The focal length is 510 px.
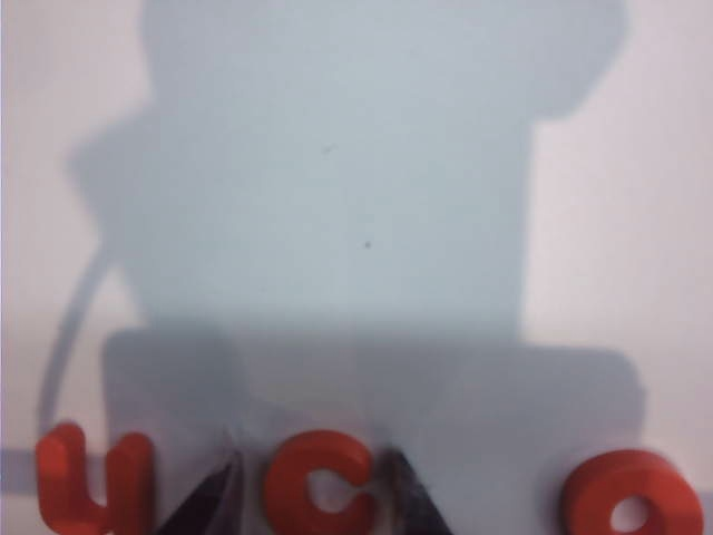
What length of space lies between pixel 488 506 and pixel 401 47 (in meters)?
0.087

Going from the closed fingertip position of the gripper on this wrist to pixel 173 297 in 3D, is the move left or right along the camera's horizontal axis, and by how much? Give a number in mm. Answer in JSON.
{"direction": "left", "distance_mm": 27}

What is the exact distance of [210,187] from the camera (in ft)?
0.300

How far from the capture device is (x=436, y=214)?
0.090 meters

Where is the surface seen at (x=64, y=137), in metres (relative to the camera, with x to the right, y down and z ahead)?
(-0.054, -0.023, 0.092)

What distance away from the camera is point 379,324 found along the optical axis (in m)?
0.094

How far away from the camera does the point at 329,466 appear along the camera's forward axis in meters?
0.096

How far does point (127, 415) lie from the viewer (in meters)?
0.101

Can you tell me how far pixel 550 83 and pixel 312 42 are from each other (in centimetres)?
4.0

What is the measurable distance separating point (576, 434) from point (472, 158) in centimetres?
5.5

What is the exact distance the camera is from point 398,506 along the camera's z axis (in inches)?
3.34

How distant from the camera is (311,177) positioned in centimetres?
9.0

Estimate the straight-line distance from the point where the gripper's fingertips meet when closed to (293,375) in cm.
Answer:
1.7

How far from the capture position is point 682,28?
81 mm

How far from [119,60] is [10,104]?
0.073ft

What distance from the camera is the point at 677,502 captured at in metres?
0.092

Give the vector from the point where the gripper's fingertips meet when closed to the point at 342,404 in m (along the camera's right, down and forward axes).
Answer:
(0.005, -0.011, 0.002)

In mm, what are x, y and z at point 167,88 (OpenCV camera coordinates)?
(-34, -31, 89)

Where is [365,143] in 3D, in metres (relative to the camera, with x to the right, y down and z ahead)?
(0.001, -0.021, 0.088)
